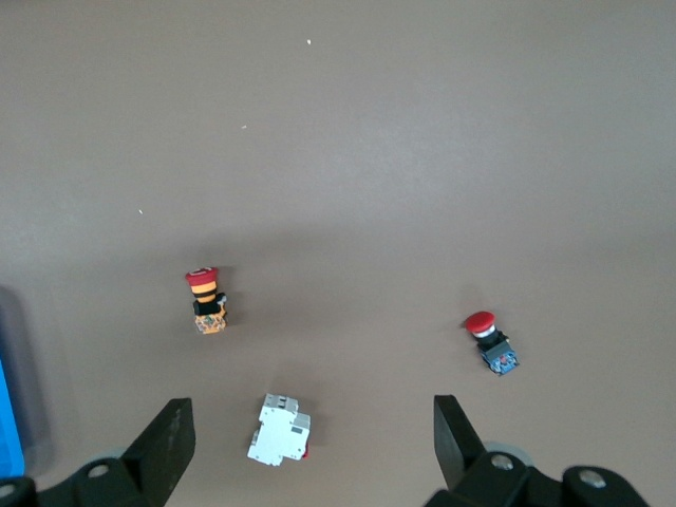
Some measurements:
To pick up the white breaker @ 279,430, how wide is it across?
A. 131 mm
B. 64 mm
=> B. 64 mm
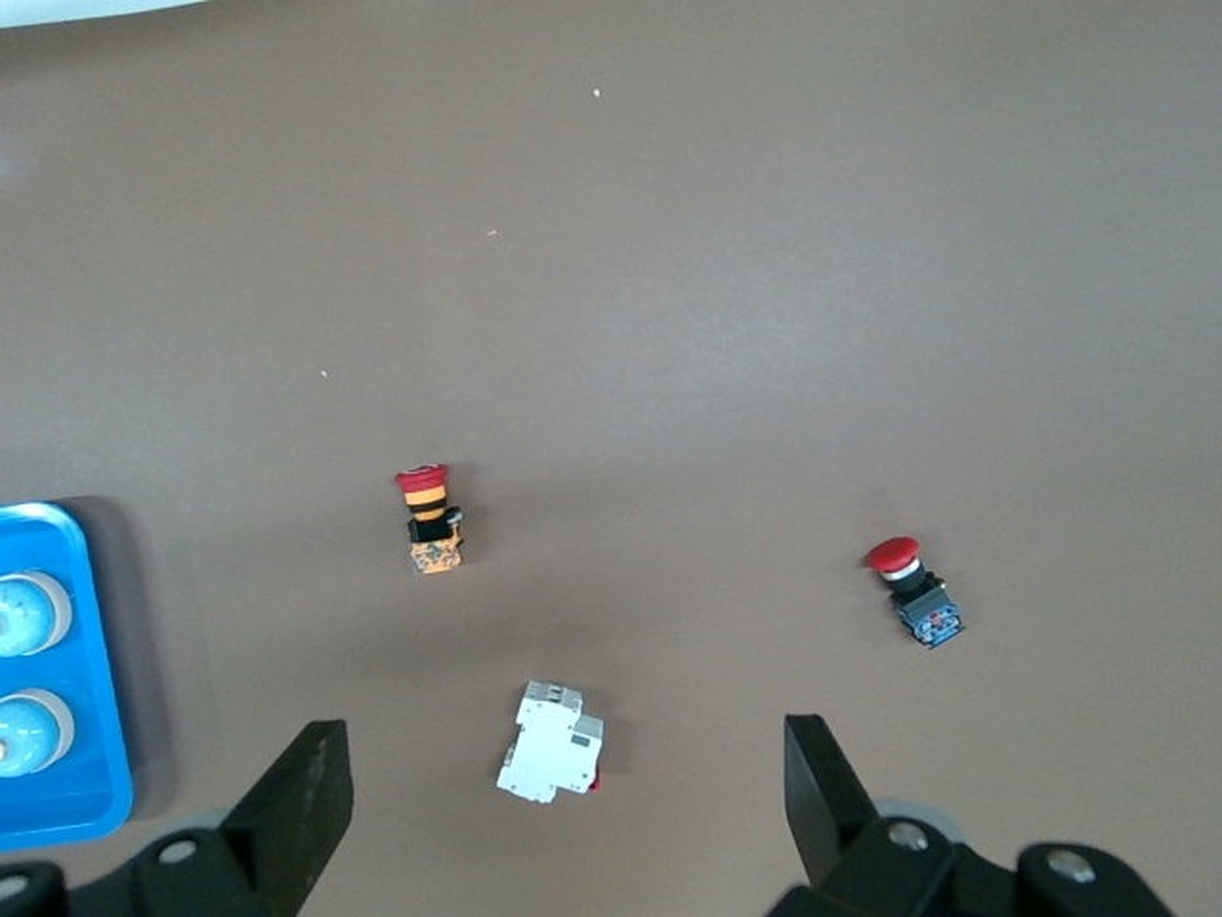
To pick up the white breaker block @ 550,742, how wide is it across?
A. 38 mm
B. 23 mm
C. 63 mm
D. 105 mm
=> C. 63 mm
